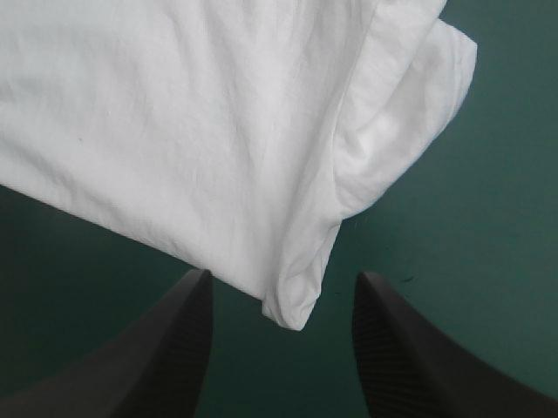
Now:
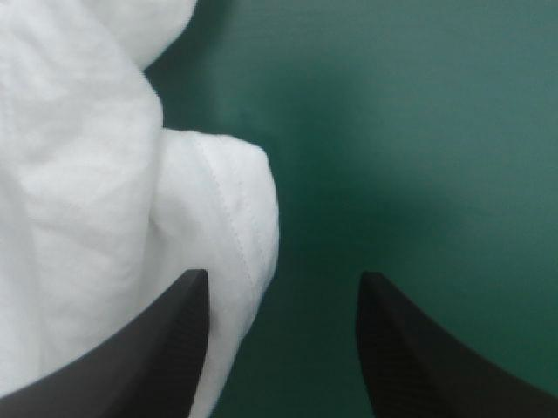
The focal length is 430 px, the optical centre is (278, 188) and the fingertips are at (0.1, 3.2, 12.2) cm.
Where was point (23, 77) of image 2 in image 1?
out of view
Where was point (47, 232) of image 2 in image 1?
[374, 40]
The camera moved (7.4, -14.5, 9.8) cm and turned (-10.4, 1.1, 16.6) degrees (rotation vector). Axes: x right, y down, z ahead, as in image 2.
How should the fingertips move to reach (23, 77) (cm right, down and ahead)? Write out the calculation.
Match in image 1: out of view, so can't triangulate
Depth ≈ 11.0 cm
Right of the camera = (x − centre x) × depth / focal length = (23 − 278) × 11.0 / 430 = -6.5 cm
Down from the camera = (y − centre y) × depth / focal length = (77 − 188) × 11.0 / 430 = -2.8 cm
From the fingertips = (right, down, depth) − fingertips = (-6.5, -2.8, 11.0) − (0.1, 3.2, 12.2) = (-6.6, -6.0, -1.2) cm
Between the fingers? no
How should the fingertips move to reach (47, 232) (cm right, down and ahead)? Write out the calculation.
Match in image 1: (374, 40)
Lens distortion: small
Without the rotation = (374, 40) rotated by (10.4, -1.1, -16.6) degrees = (312, -75)
Shift in y = -75 − 232 = -307 px
Pixels from centre = -75 − 188 = -263 px
Depth = (focal length × move down − pixels from centre × move ahead) / shift = (430 × (-14.5) − (-263) × 9.8) / (-307) = (-6235 − (-2577.4)) / (-307) = -3657.6 / (-307) = 11.9 cm
Right of the camera = (x − centre x) × depth / focal length = (47 − 278) × 11.9 / 430 = -6.4 cm
Down from the camera = (y − centre y) × depth / focal length = (232 − 188) × 11.9 / 430 = 1.2 cm
From the fingertips = (right, down, depth) − fingertips = (-6.4, 1.2, 11.9) − (0.1, 3.2, 12.2) = (-6.5, -2.0, -0.3) cm
Between the fingers? no
